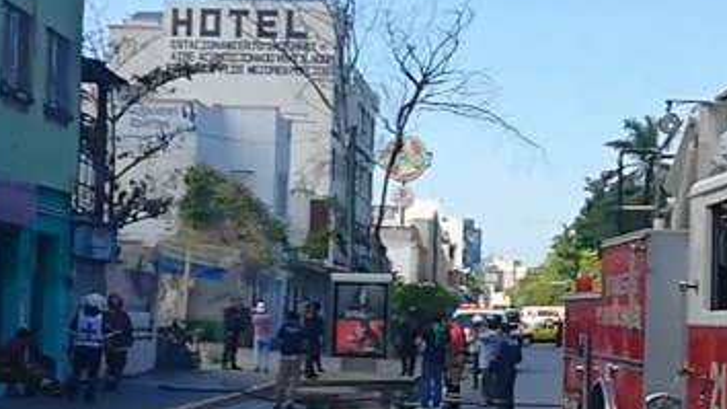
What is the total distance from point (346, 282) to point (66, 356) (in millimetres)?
10706

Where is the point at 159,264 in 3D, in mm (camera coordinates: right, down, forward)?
(-4666, 1356, 40506)

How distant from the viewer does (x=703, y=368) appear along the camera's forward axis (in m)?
9.93

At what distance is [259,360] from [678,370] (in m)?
29.2

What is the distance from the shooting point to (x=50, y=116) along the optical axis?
28563mm

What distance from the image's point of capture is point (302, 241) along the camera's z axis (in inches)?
2736

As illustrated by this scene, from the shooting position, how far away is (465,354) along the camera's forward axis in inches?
1257

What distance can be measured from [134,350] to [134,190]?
10203 mm

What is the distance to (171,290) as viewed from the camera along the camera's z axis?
4528 centimetres

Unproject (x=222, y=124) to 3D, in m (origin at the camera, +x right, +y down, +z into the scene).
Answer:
(-5.37, -3.05, 68.06)

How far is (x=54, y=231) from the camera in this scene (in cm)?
2923

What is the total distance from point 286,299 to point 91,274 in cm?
2385

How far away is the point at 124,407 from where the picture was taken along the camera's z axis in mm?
25062

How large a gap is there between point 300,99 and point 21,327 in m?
51.4

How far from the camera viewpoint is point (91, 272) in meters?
32.5

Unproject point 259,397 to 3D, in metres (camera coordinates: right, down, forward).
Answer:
(-1.80, 3.35, 30.82)

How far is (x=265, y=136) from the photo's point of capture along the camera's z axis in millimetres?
68687
